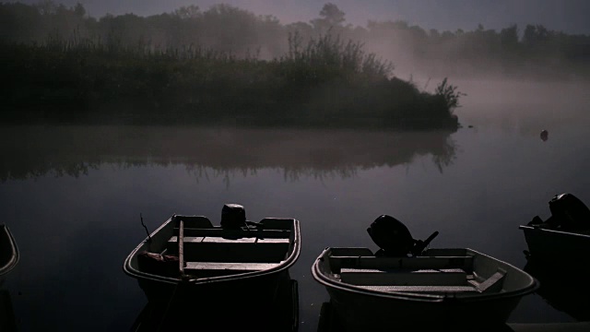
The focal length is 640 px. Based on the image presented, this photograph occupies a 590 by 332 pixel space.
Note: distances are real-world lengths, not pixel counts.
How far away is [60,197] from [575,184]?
14026mm

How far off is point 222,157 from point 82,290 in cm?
1351

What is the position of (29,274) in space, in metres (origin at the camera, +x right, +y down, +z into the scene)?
(-3.99, 1.63, 9.68)

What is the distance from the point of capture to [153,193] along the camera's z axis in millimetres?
16172

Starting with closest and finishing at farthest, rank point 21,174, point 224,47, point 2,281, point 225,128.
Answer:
point 2,281 < point 21,174 < point 225,128 < point 224,47

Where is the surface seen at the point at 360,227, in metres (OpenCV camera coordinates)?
(1.32, 1.23, 12.90)

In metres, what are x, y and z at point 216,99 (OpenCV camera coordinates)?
(-3.64, -3.09, 29.69)

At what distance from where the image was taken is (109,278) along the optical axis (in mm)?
9547

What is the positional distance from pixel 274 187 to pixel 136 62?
53.2 ft

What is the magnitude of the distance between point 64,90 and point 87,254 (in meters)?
20.5

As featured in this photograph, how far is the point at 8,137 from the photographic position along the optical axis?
83.9 ft

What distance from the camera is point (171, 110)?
1171 inches

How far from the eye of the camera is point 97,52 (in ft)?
106

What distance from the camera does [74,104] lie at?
2952cm

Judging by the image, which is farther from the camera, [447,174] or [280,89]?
[280,89]

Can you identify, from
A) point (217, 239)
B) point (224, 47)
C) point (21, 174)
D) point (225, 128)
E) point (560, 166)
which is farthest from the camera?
point (224, 47)

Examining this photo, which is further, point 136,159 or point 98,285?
point 136,159

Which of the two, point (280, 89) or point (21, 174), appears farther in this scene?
point (280, 89)

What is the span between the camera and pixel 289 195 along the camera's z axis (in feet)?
53.8

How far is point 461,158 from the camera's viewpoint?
80.0 ft

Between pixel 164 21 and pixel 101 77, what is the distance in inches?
892

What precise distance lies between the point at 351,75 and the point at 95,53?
1280 cm

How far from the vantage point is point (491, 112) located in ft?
173
